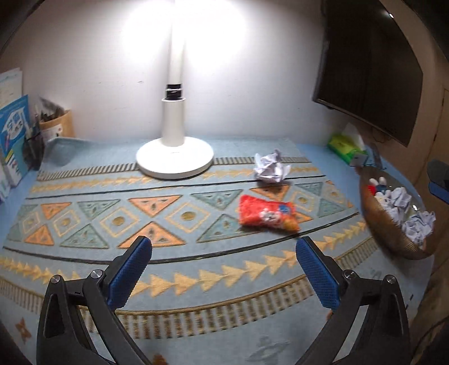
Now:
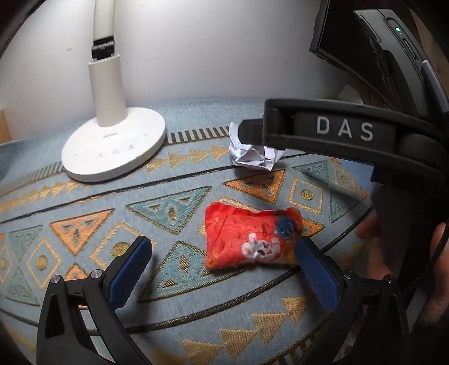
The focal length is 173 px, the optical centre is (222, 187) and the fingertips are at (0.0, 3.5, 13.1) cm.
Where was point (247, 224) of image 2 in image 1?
[263, 204]
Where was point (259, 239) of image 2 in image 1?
[269, 211]
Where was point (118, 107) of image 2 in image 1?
[180, 135]
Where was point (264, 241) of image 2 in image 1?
[271, 211]
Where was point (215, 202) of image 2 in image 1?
[245, 195]
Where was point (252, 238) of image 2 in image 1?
[265, 210]
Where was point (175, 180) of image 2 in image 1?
[221, 184]
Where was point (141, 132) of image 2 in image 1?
[196, 153]
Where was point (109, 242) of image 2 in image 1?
[180, 211]
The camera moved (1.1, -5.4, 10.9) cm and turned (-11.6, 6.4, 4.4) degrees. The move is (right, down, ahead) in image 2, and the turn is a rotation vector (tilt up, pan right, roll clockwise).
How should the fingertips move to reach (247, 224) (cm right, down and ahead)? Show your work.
In image 1: (263, 204)
Lens distortion: small
With the camera's turn undone = (263, 204) rotated by (11.6, -6.4, -4.4) degrees = (243, 166)
Shift in y = 166 - 224 = -58 px
Pixels from centre = 166 - 187 = -21 px
Depth = (focal length * move down - pixels from centre * move ahead) / shift = (173 * (-5.4) - (-21) * 10.9) / (-58) = (-934.2 - (-228.9)) / (-58) = -705.3 / (-58) = 12.2 cm
Right of the camera = (x - centre x) * depth / focal length = (247 - 222) * 12.2 / 173 = 1.8 cm
Down from the camera = (y - centre y) * depth / focal length = (224 - 187) * 12.2 / 173 = 2.6 cm
From the fingertips = (right, down, depth) - fingertips = (1.8, 2.6, 12.2) - (0.0, 3.5, 13.1) = (1.8, -0.9, -0.9) cm
Between the fingers? maybe
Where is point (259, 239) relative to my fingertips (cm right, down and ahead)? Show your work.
In image 1: (269, 211)
Lens distortion: small
With the camera's turn undone = (269, 211) rotated by (11.6, -6.4, -4.4) degrees = (249, 173)
Shift in y = 173 - 239 = -66 px
Pixels from centre = 173 - 187 = -14 px
Depth = (focal length * move down - pixels from centre * move ahead) / shift = (173 * (-5.4) - (-14) * 10.9) / (-66) = (-934.2 - (-152.6)) / (-66) = -781.6 / (-66) = 11.8 cm
Right of the camera ~ 2.7 cm
Down from the camera ~ 3.8 cm
From the fingertips = (right, down, depth) - fingertips = (2.7, 3.8, 11.8) - (0.0, 3.5, 13.1) = (2.7, 0.3, -1.3) cm
Between the fingers? maybe
